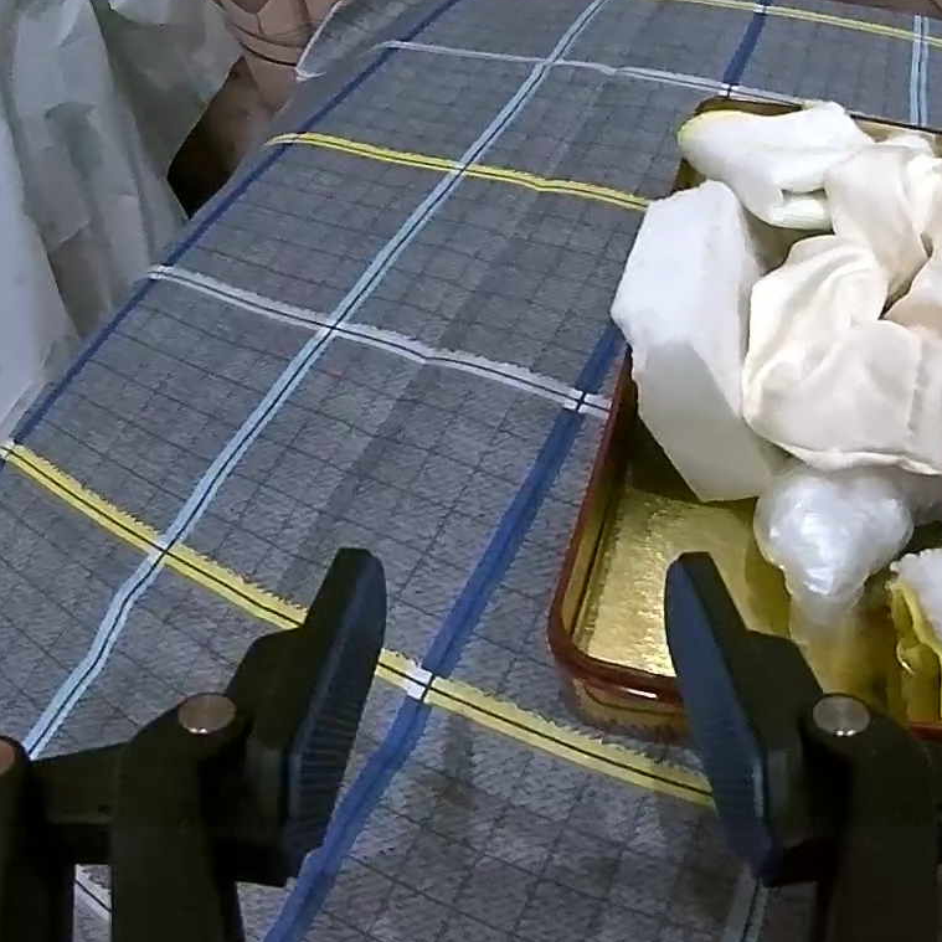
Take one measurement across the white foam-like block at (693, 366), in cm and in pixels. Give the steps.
True size ~ 9.1 cm
Opposite edges: (678, 193), (706, 499)
Size in the image = sqrt((706 - 678)**2 + (499 - 193)**2) = 307 px
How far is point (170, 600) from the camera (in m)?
0.220
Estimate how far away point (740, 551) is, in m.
0.215
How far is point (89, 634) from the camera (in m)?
0.212
